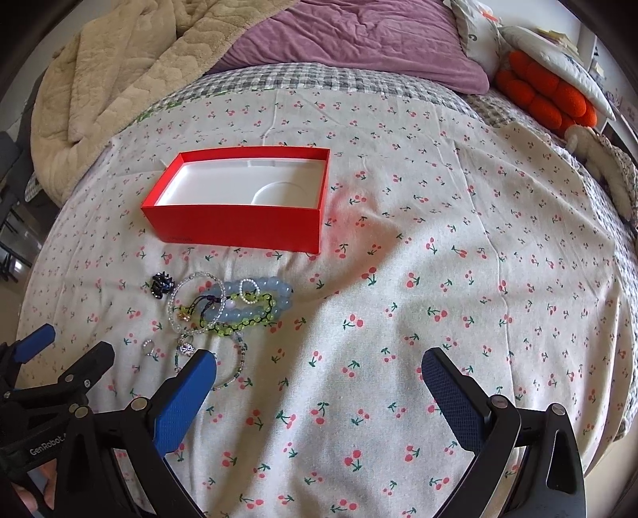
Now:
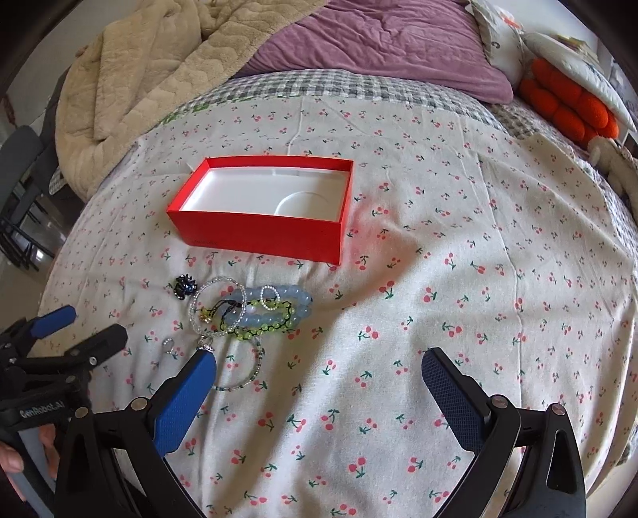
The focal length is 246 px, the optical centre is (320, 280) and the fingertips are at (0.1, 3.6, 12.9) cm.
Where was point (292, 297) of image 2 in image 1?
[272, 289]
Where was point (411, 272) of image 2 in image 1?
[393, 258]
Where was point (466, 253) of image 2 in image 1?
[447, 238]
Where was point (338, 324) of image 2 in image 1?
[321, 313]
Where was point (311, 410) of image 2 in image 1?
[299, 404]
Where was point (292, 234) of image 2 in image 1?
[269, 224]
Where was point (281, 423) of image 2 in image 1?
[270, 420]
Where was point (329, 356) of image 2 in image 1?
[314, 347]
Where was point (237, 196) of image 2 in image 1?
[212, 188]
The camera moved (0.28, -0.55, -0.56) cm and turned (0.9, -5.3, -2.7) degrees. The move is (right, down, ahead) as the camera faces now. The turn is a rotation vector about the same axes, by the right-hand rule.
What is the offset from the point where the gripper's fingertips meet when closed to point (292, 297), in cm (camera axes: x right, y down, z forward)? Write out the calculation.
In image 1: (272, 289)
Lens distortion: small
With the camera's turn undone = (272, 289) rotated by (-0.9, 5.3, 2.7) degrees = (295, 291)
Parallax in y = 291 − 297 = -6 px, too small to triangulate
Depth ≈ 22.1 cm
Right of the camera = (x − centre x) × depth / focal length = (292 − 320) × 22.1 / 246 = -2.5 cm
Down from the camera = (y − centre y) × depth / focal length = (297 − 280) × 22.1 / 246 = 1.5 cm
From the fingertips = (right, down, depth) − fingertips = (-2.5, 1.5, 22.1) − (0.1, 3.6, 12.9) = (-2.6, -2.1, 9.2) cm
Between the fingers? no
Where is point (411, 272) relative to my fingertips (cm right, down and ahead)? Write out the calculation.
In image 1: (393, 258)
Lens distortion: small
With the camera's turn undone = (393, 258) rotated by (-0.9, 5.3, 2.7) degrees = (419, 265)
Parallax in x = 419 − 411 = 8 px, too small to triangulate
Depth ≈ 20.1 cm
Right of the camera ≈ 7.8 cm
Down from the camera ≈ -0.7 cm
From the fingertips = (right, down, depth) − fingertips = (7.8, -0.7, 20.1) − (0.1, 3.6, 12.9) = (7.7, -4.3, 7.2) cm
Between the fingers? no
